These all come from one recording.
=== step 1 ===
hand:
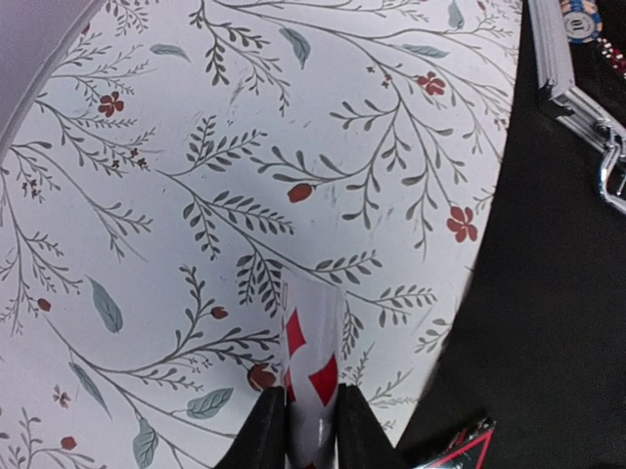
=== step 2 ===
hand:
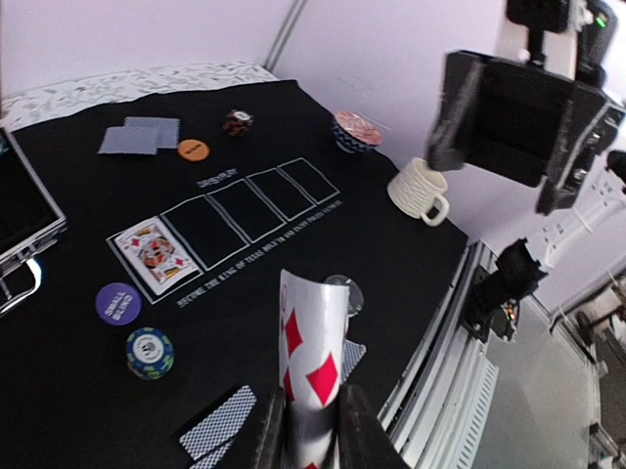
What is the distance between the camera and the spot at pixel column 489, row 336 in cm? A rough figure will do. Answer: 52 centimetres.
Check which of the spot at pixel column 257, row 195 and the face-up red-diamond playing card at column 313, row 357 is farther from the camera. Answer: The spot at pixel column 257, row 195.
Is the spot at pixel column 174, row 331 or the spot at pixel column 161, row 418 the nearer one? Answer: The spot at pixel column 161, row 418.
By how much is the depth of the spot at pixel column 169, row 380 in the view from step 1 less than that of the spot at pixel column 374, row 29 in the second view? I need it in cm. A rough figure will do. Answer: 56 centimetres.
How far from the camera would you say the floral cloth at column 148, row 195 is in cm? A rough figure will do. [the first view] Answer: 13 centimetres.
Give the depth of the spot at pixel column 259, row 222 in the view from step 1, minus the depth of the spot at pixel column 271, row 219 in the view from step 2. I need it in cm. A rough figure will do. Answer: -32 centimetres.
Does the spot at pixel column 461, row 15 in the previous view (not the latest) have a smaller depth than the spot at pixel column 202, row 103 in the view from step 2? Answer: Yes.
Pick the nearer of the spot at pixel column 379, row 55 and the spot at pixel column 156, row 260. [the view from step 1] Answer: The spot at pixel column 156, row 260.
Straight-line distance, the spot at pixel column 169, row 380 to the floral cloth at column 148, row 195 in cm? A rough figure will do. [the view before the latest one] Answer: 8 centimetres.
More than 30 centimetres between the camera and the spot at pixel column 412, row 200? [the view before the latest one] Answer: No.
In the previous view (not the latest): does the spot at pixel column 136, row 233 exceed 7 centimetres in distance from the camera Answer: Yes.
